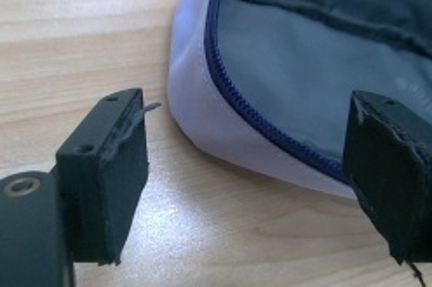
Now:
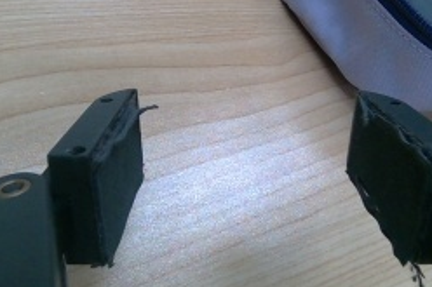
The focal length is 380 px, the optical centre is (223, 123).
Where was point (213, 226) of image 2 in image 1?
out of view
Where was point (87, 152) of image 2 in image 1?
on the gripper
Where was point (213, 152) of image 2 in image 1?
out of view
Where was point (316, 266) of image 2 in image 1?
out of view
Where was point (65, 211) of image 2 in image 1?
on the gripper
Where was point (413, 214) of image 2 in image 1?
on the gripper
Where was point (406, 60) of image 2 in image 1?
out of view
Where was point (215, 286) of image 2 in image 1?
out of view
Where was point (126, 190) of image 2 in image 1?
on the gripper
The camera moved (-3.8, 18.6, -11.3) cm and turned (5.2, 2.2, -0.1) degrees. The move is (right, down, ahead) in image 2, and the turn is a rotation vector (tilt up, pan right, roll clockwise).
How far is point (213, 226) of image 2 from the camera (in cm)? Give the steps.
In image 1: out of view, so can't triangulate
Estimated depth ≈ 12.0 cm
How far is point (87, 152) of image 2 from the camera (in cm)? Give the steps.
In image 1: it moves with the camera, so can't triangulate
Estimated depth ≈ 6.5 cm
